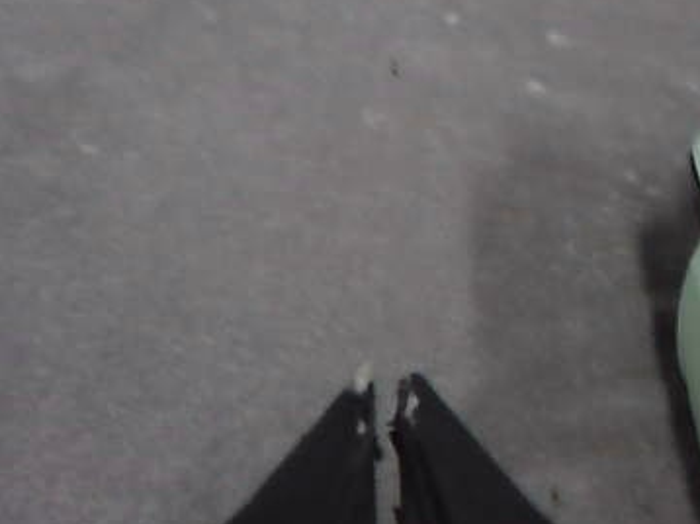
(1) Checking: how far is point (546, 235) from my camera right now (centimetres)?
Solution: Approximately 35 centimetres
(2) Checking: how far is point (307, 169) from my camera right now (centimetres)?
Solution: Approximately 37 centimetres
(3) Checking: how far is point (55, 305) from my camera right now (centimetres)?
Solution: Approximately 29 centimetres
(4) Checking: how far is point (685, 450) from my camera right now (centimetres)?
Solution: Approximately 28 centimetres
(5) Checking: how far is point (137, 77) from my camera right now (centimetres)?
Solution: Approximately 40 centimetres
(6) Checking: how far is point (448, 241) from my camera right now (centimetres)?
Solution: Approximately 34 centimetres
